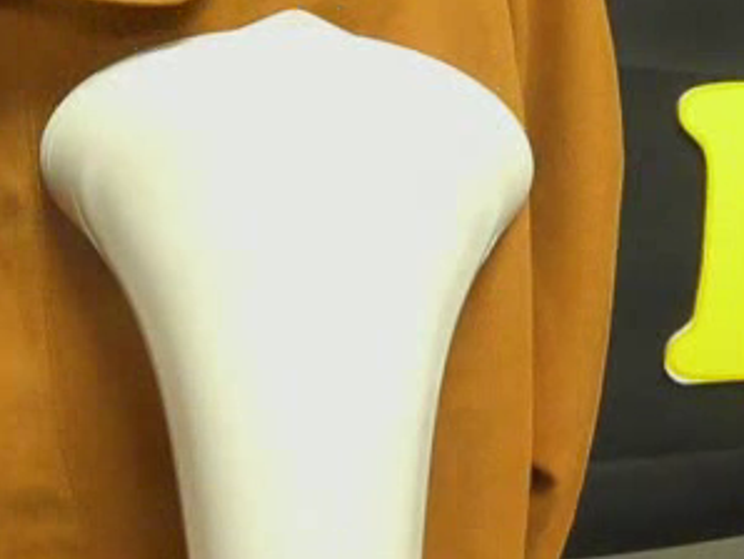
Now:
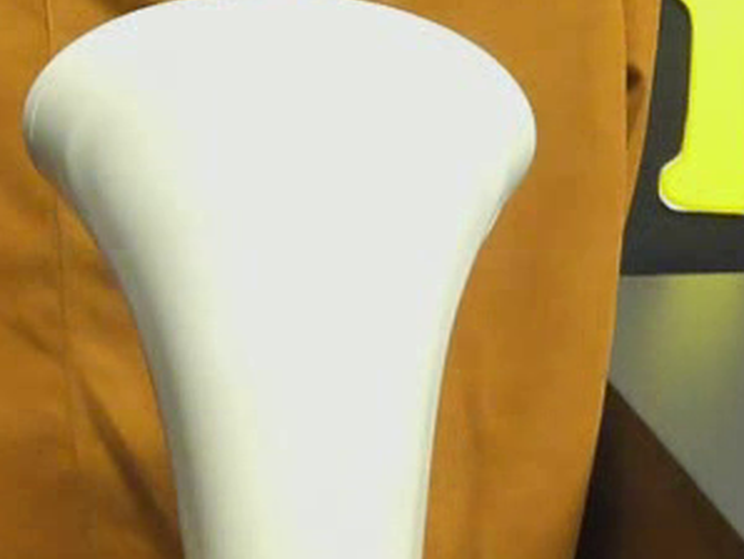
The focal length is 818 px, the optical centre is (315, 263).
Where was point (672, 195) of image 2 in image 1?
[680, 368]
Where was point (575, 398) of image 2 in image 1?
out of view
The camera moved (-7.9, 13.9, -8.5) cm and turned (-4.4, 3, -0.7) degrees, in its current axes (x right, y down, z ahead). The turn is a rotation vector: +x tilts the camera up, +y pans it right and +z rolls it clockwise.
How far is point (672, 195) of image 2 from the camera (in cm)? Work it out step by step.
Match in image 1: (680, 368)
Lens distortion: too large to triangulate
Estimated depth ≈ 84.9 cm
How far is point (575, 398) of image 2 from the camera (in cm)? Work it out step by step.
Match in image 1: out of view, so can't triangulate
Estimated depth ≈ 32.3 cm
